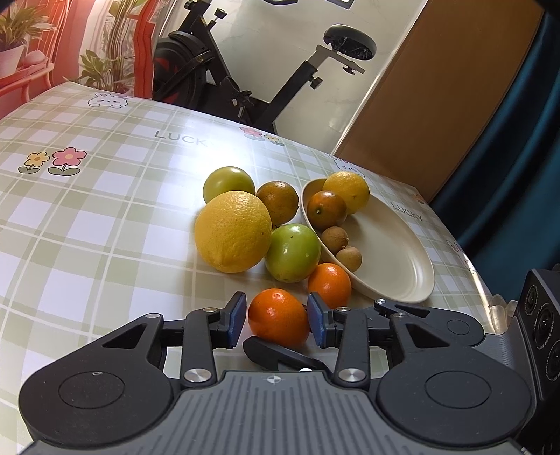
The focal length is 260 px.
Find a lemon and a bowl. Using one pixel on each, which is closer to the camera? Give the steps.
Lemon: at (234, 225), depth ≈ 16.4 cm
Bowl: at (397, 269), depth ≈ 29.3 cm
Depths: 16.4 < 29.3
Answer: lemon
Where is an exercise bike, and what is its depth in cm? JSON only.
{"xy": [183, 57], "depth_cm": 87.6}
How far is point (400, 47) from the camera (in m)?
0.465
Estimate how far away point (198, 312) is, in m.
0.098
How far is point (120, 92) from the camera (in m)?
0.783
